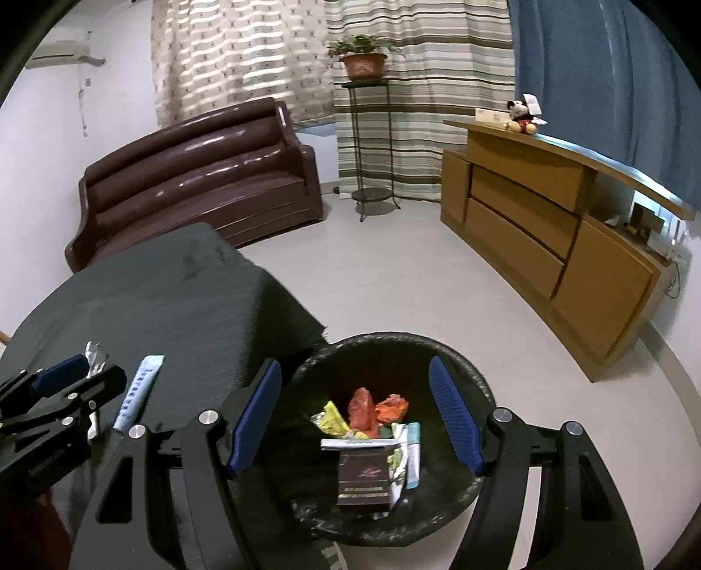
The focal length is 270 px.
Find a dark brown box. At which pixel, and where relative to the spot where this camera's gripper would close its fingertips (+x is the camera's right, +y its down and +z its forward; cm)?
(363, 478), offset (0.9, 16.0, 11.3)

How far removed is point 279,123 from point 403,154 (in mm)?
1005

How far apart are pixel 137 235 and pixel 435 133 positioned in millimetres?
2131

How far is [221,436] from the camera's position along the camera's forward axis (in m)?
0.066

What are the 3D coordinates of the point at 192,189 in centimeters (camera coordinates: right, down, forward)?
(-120.3, -79.2, 162.6)

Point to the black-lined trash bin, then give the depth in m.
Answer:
[409,365], 0.327 m

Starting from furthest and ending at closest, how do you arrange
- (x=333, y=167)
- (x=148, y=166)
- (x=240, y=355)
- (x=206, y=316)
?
(x=333, y=167) > (x=148, y=166) > (x=206, y=316) > (x=240, y=355)

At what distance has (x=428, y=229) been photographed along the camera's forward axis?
1.608 m

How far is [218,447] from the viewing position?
0.061 m

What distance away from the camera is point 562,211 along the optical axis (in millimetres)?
681

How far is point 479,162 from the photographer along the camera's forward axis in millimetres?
1028

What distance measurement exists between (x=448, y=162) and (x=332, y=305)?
102.7 cm

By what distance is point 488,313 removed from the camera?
1.010 meters

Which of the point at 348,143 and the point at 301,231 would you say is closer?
the point at 301,231

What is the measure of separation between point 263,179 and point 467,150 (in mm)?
1355

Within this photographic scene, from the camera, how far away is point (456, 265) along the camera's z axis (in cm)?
129.1

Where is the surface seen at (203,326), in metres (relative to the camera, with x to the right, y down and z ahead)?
(-0.139, 0.029, 0.219)

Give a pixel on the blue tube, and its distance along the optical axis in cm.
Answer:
(138, 390), 15.1 cm

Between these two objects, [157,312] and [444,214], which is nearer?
[157,312]

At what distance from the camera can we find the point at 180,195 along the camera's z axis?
1.596 metres
